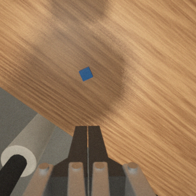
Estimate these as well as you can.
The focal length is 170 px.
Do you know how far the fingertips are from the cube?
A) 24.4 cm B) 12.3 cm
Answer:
A) 24.4 cm
